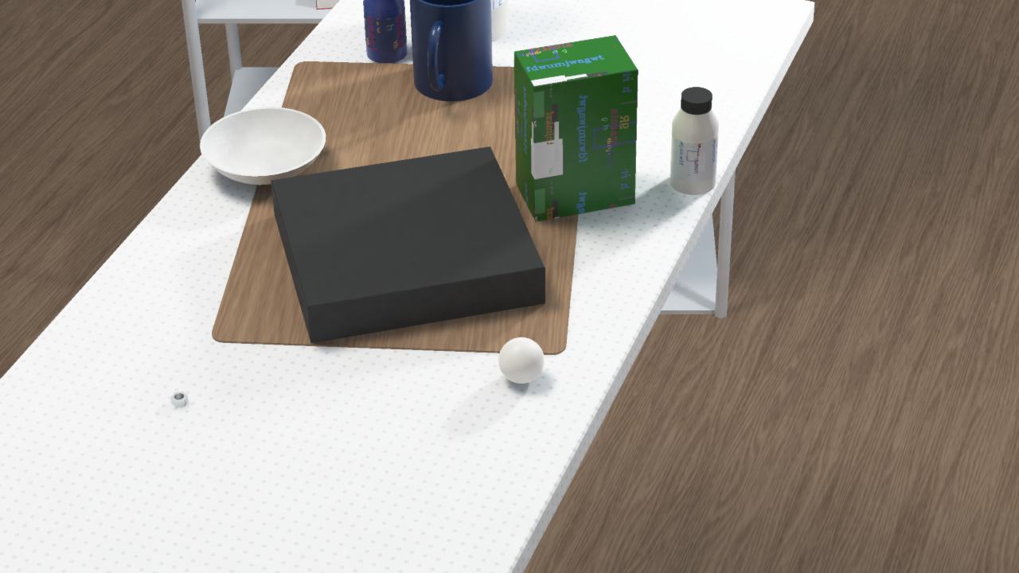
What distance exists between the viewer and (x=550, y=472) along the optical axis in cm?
169.8

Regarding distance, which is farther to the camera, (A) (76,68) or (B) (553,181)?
(A) (76,68)

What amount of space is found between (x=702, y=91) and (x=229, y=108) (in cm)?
153.8

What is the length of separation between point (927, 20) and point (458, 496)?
8.795ft

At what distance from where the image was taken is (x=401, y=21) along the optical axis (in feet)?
7.197

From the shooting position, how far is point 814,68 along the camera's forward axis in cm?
397.4

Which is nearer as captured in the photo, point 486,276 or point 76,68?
point 486,276

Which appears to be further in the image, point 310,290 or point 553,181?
point 553,181

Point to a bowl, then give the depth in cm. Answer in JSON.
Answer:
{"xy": [263, 144], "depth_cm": 208.4}

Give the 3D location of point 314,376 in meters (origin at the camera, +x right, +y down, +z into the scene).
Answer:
(-0.170, 0.079, 1.801)

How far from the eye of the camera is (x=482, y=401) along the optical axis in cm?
177.1

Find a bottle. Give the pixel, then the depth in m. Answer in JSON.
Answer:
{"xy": [694, 143], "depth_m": 1.975}

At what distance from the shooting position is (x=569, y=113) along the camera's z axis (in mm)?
1912

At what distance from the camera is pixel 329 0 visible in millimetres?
3066

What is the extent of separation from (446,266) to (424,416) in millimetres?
162

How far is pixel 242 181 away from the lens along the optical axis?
2007mm

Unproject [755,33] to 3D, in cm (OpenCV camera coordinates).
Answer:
(27.0, -27.8, 225.6)

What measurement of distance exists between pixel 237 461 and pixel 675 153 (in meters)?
0.551

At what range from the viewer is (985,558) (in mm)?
2916
